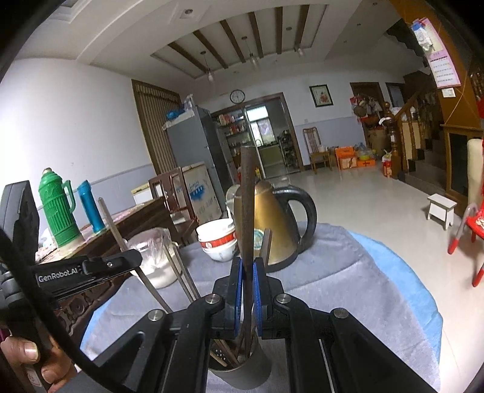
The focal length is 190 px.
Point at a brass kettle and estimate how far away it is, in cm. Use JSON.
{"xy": [273, 212], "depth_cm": 41.1}
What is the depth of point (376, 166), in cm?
308.6
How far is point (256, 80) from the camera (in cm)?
361.7
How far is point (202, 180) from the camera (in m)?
2.35
